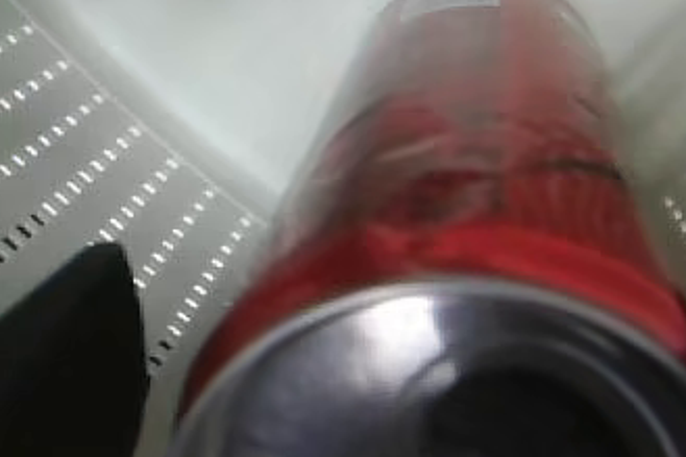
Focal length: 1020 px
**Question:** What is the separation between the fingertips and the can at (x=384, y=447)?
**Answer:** About 3.4 cm

